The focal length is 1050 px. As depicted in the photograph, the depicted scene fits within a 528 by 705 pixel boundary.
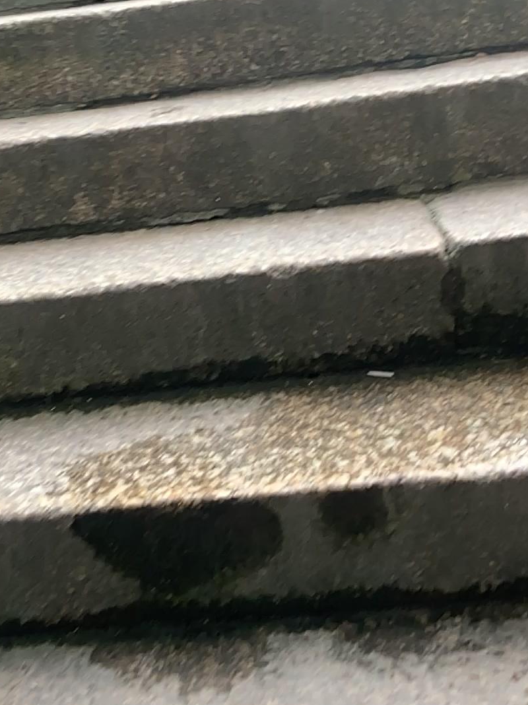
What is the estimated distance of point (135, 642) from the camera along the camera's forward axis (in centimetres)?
124

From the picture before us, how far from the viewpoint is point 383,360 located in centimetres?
149

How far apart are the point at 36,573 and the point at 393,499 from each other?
0.44m

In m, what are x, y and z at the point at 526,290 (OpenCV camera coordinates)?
(0.36, -0.08, 1.46)

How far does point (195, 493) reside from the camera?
1.22 m

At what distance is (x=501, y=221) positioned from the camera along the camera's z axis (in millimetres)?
1488

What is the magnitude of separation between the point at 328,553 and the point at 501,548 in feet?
0.65

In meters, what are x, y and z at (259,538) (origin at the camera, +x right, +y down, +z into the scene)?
(-0.01, 0.22, 1.23)

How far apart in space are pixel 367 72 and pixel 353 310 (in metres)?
0.61

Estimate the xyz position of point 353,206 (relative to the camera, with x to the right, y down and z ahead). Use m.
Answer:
(0.14, -0.23, 1.66)

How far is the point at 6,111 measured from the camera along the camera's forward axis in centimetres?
195

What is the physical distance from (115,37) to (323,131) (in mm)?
500

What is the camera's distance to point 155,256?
1.57 metres

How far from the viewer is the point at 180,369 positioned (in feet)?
4.98

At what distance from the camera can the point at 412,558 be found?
123 cm

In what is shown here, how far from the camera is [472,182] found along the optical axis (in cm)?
168
